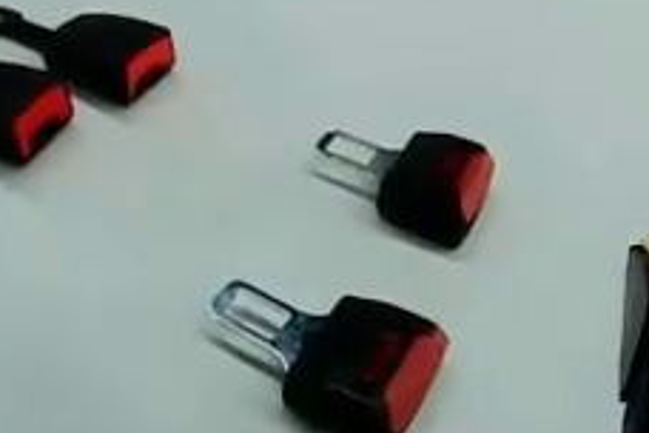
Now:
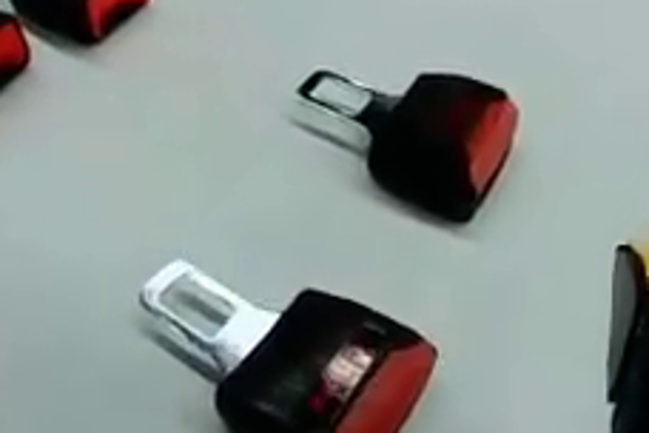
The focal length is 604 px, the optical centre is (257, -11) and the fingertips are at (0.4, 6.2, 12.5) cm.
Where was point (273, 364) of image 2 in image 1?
[324, 357]
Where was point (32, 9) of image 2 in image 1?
[67, 71]
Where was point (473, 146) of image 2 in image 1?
[462, 189]
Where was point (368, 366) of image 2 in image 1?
[401, 348]
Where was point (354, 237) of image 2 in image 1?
[370, 261]
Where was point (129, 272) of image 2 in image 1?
[191, 293]
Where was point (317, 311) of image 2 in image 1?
[356, 311]
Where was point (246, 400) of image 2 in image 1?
[313, 379]
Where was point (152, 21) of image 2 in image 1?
[178, 86]
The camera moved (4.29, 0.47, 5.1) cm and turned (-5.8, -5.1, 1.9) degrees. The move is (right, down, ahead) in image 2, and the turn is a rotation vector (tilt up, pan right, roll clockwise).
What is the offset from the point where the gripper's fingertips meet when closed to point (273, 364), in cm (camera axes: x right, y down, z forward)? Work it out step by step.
Match in image 1: (324, 357)
Lens distortion: too large to triangulate
Depth by eye ≈ 14.1 cm
Right of the camera ≈ 0.4 cm
Down from the camera ≈ 10.2 cm
Offset = (right, down, depth) − fingertips = (0.4, 10.2, 14.1) − (0.4, 6.2, 12.5) = (0.0, 4.0, 1.6) cm
Is that point where the fingertips would close? no
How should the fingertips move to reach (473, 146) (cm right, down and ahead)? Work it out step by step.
Match in image 1: (462, 189)
Lens distortion: too large to triangulate
Depth by eye ≈ 20.7 cm
Right of the camera ≈ 8.0 cm
Down from the camera ≈ 5.8 cm
Offset = (right, down, depth) − fingertips = (8.0, 5.8, 20.7) − (0.4, 6.2, 12.5) = (7.6, -0.4, 8.2) cm
Is that point where the fingertips would close? no
